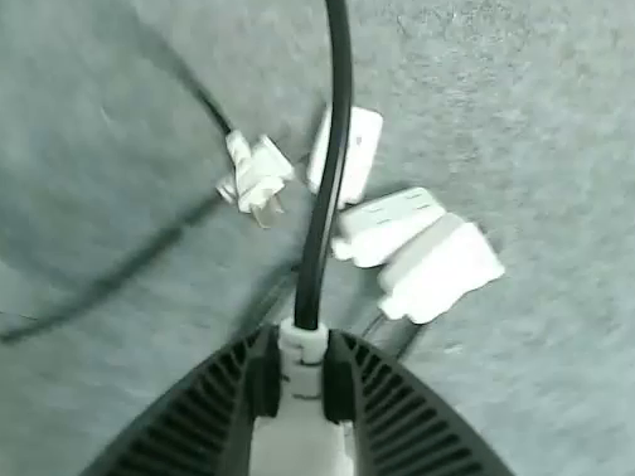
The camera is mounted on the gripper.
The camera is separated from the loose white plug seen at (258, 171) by 12.1 inches.
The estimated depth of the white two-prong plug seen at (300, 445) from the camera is 4.8 inches.
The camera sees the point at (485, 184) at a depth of 12.1 inches.
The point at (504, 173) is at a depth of 12.2 inches.
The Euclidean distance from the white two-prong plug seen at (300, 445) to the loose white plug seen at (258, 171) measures 8.1 inches.
